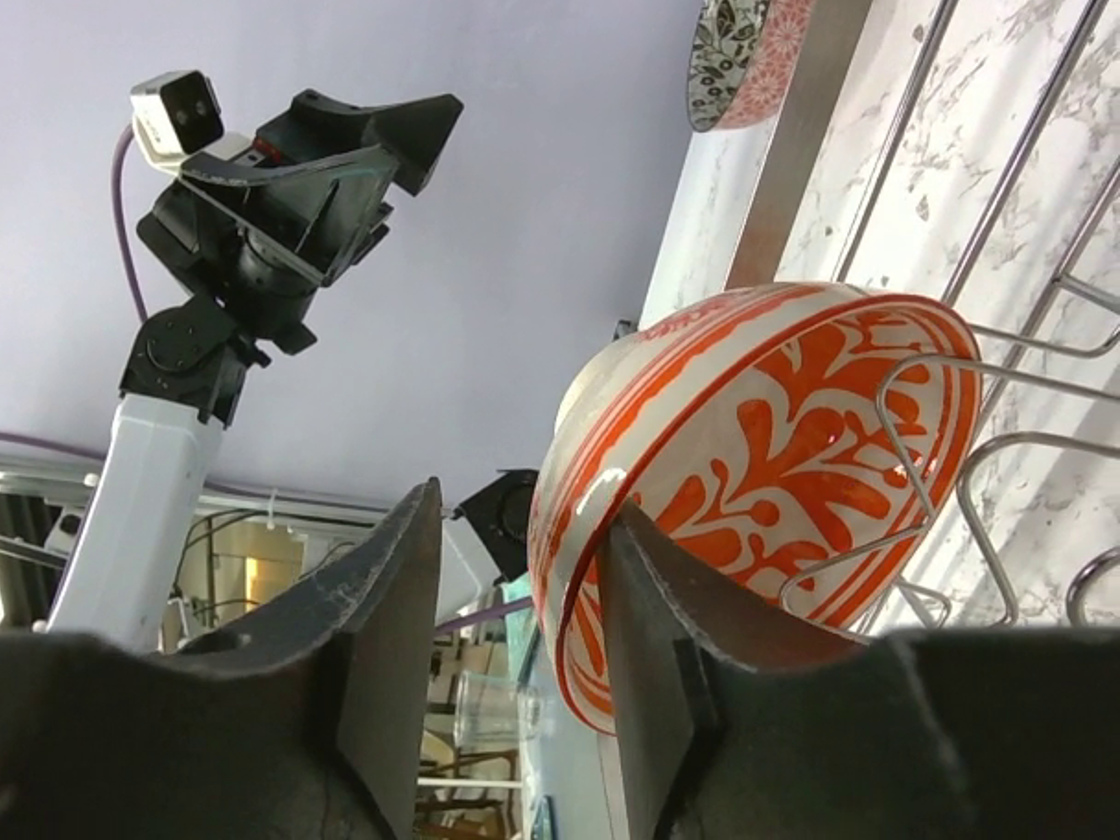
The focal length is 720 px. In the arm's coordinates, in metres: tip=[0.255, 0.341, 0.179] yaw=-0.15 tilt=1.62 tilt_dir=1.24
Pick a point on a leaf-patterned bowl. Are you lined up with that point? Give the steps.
Leaf-patterned bowl: pixel (728, 417)
Spot straight below the gripper: (545, 504)
Gap right in the image ~ 0.011 m
Gap up in the image ~ 0.026 m
Image right, in the arm's axes = (cos(yaw), sin(yaw)) = (cos(-0.15), sin(-0.15)) = (0.989, -0.149)
Image up, in the arm's axes = (-sin(yaw), cos(yaw)) = (0.149, 0.989)
Move = gap right * image right + gap up * image up = 0.011 * (0.989, -0.149) + 0.026 * (0.149, 0.989) = (0.015, 0.024) m
Goal = tip + move = (0.255, 0.341) + (0.015, 0.024) = (0.270, 0.365) m
Length of the move = sqrt(0.015**2 + 0.024**2) = 0.028 m
Lined up (within 0.02 m)? 0.028 >= 0.02, so no
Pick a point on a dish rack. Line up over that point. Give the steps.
Dish rack: pixel (929, 605)
Spot straight below the gripper: (545, 504)
Gap right in the image ~ -0.076 m (measured in the arm's xy plane; from this camera angle, the point appears right of the landing spot)
Gap up in the image ~ 0.053 m (measured in the arm's xy plane; from this camera angle, the point appears below the landing spot)
Image right, in the arm's axes = (cos(yaw), sin(yaw)) = (cos(-0.15), sin(-0.15)) = (0.989, -0.149)
Image up, in the arm's axes = (-sin(yaw), cos(yaw)) = (0.149, 0.989)
Move = gap right * image right + gap up * image up = -0.076 * (0.989, -0.149) + 0.053 * (0.149, 0.989) = (-0.067, 0.064) m
Goal = tip + move = (0.255, 0.341) + (-0.067, 0.064) = (0.188, 0.405) m
Length of the move = sqrt((-0.067)**2 + 0.064**2) = 0.093 m
Lined up to begin with (within 0.02 m)? 0.093 >= 0.02, so no
